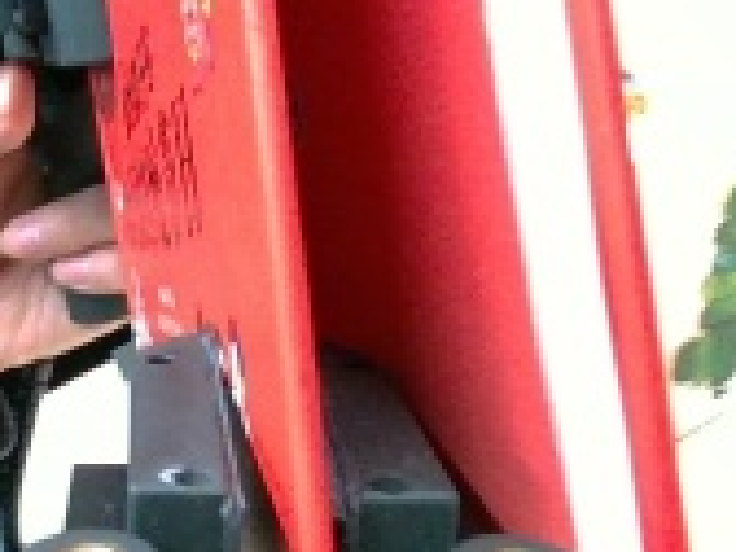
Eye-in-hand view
Prompt: which is nearer, point (304, 514) or point (422, 142)
Response: point (304, 514)

Prompt: How far into the scene is point (484, 365), counting from the camera, in inches? Digits only.
Response: 3.8

Prompt: How far off is point (532, 357) from whoever took this picture, in inches? Digits only.
Response: 3.5

Prompt: Looking at this photo, what's the depth of point (711, 225), in inches? Digits only.
Response: 13.4

Prompt: In the actual world, point (484, 365) is how far from point (304, 514), in inches? Digits only.
Response: 1.1

Prompt: whats closer to the camera point (562, 488) or point (19, 129)
Response: point (562, 488)

